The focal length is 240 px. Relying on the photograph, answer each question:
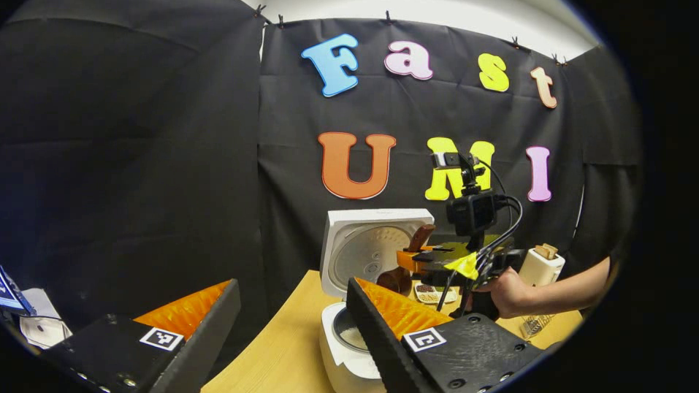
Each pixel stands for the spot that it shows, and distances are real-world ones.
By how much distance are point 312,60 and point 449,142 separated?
71.2 cm

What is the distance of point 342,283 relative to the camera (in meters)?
0.479

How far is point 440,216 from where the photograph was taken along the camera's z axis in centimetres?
92.7

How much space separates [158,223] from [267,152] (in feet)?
1.831

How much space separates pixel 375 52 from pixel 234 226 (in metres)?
1.027

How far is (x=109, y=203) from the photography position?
1.145 ft

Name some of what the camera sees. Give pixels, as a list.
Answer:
- open cooker (352, 340)

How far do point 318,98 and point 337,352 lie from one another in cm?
97.5

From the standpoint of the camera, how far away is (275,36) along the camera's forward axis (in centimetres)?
82.8

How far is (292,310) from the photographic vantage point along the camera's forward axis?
1.836 ft

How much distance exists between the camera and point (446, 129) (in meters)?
0.895

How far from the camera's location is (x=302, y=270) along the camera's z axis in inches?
38.57

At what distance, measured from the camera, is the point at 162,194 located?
50.8cm

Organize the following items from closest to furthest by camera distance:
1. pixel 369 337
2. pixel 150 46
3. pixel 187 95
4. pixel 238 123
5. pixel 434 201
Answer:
pixel 369 337 → pixel 150 46 → pixel 187 95 → pixel 238 123 → pixel 434 201

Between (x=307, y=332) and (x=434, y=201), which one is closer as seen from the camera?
(x=307, y=332)

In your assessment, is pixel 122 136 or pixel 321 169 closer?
pixel 122 136

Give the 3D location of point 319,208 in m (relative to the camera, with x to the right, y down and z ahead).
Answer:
(-0.123, 0.057, 0.960)

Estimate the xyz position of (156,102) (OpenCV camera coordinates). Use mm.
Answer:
(-524, -297, 431)
